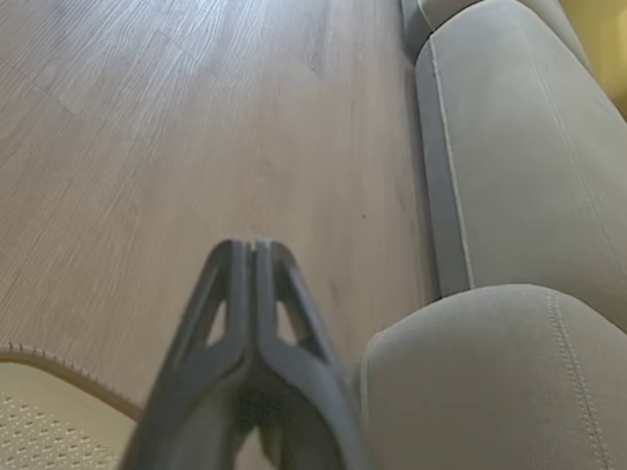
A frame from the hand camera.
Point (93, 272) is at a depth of 0.68 m.
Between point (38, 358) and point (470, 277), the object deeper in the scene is point (470, 277).
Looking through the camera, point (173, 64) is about 0.99 m away.
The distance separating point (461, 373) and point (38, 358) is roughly 0.39 m.
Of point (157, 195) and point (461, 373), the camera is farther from point (157, 195).
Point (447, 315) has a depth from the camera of 0.71 m.
